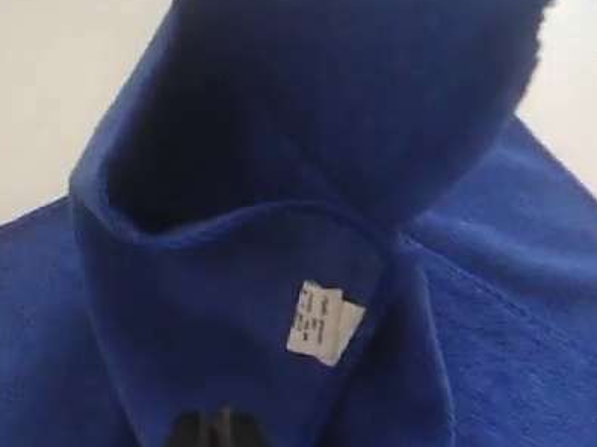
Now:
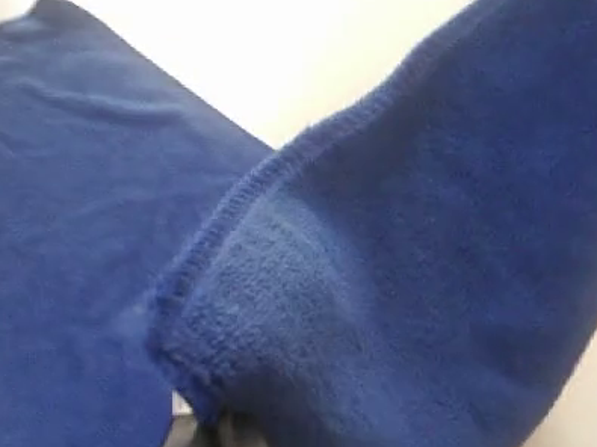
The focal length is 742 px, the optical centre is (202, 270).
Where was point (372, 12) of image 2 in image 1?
out of view
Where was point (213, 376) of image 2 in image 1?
moved
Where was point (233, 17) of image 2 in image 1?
out of view
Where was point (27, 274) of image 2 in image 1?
out of view
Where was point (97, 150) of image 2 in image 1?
[460, 331]
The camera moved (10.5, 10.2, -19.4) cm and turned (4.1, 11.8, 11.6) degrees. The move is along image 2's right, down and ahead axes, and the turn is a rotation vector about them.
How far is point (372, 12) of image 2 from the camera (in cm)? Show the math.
In image 1: out of view, so can't triangulate
Depth by eye ≈ 55.7 cm
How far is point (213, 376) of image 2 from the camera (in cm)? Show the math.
In image 1: it moved, so can't triangulate
Depth by eye ≈ 12.0 cm
